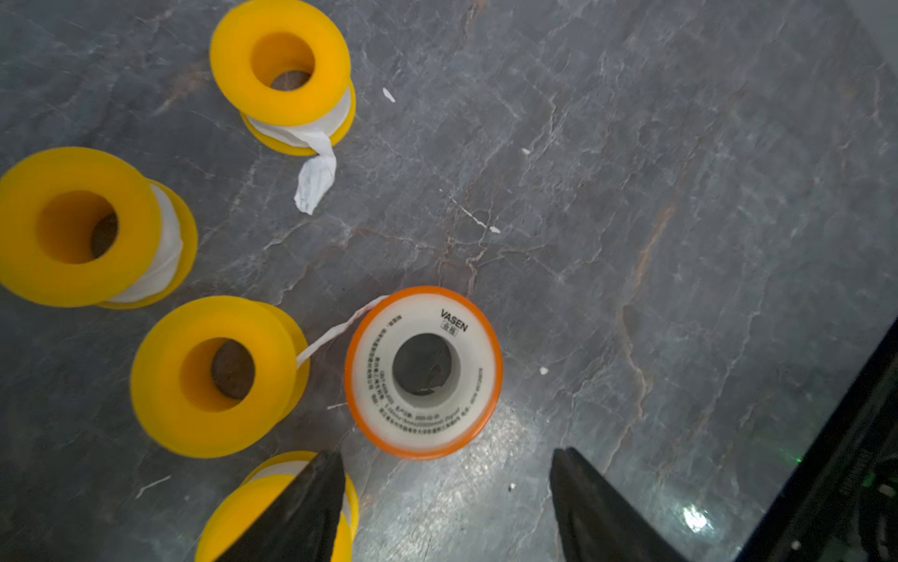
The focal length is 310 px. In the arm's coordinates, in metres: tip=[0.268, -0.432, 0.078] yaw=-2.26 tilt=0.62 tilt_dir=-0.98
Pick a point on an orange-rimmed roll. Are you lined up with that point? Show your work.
Orange-rimmed roll: at (422, 373)
Spot straight below the gripper: (426, 419)
Error right in the image ≈ 0.001 m
Error up in the image ≈ 0.015 m
Image right, in the arm's axes = (cos(yaw), sin(yaw)) = (cos(-2.26), sin(-2.26)) = (-0.636, -0.772)
Image up, in the arm's axes = (-sin(yaw), cos(yaw)) = (0.772, -0.636)
Move = error right * image right + error up * image up = 0.001 * (-0.636, -0.772) + 0.015 * (0.772, -0.636) = (0.011, -0.010) m
Target = tip + move = (0.268, -0.432) + (0.011, -0.010) = (0.279, -0.442) m
Length of the move = sqrt(0.011^2 + (-0.010)^2) = 0.015 m
Lined up (within 0.02 m)? 0.015 < 0.02, so yes
